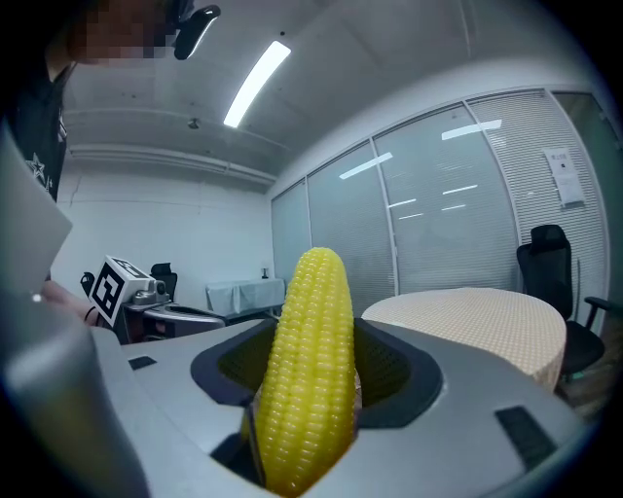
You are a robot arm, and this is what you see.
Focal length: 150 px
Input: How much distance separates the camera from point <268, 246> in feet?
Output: 9.3 ft
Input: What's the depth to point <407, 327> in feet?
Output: 1.7 ft
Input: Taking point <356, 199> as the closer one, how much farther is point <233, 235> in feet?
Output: 3.1 ft
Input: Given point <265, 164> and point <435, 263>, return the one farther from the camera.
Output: Point <265, 164>
